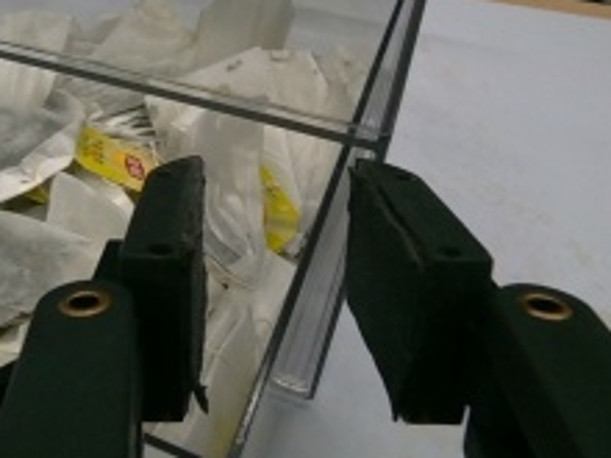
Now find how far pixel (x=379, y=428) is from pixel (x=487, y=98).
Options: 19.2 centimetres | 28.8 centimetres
19.2 centimetres
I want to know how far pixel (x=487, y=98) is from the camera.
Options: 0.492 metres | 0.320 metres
0.320 metres
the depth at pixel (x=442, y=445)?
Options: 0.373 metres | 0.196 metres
0.196 metres
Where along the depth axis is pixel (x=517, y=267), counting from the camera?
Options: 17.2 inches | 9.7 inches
9.7 inches
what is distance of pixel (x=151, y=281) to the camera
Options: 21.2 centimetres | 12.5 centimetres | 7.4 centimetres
7.4 centimetres
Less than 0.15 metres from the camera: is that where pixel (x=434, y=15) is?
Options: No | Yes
No
